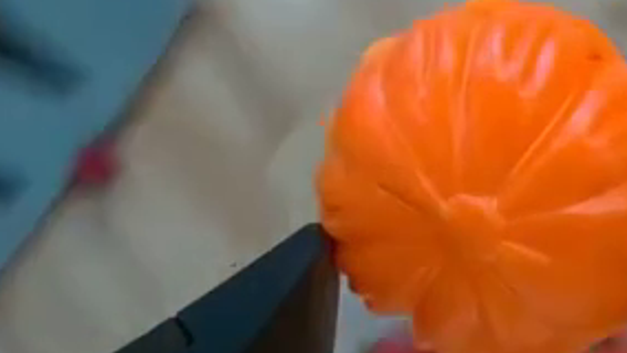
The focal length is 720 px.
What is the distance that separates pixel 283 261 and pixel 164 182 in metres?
0.317

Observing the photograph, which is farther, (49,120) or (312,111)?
(49,120)

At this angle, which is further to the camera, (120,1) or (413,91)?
(120,1)

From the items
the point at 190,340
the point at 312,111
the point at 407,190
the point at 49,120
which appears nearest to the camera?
the point at 190,340

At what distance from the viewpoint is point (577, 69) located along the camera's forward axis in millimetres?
93

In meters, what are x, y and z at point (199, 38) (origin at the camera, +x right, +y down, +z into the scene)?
(-0.057, -0.072, 0.388)

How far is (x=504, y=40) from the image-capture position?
3.81 inches

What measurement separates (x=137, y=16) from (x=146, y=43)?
0.018 m

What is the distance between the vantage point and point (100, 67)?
42.3 centimetres

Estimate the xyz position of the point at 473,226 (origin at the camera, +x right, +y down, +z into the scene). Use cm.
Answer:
(2.1, 0.6, 9.1)

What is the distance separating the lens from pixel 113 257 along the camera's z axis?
0.421m

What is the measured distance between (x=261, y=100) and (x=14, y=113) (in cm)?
17.6

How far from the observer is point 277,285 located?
0.279 feet

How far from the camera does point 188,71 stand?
1.286 ft

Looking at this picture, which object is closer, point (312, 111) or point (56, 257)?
point (312, 111)

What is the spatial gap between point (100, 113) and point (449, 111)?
35.4 cm

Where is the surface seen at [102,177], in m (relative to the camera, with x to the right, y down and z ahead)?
(-0.112, 0.000, 0.421)

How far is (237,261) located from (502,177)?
29.3 centimetres

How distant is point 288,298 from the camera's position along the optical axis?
8.1 cm

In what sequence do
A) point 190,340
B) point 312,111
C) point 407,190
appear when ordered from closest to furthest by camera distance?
point 190,340, point 407,190, point 312,111

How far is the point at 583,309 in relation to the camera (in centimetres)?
9.1

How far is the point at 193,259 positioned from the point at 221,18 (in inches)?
4.90

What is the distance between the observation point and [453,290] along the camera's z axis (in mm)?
95
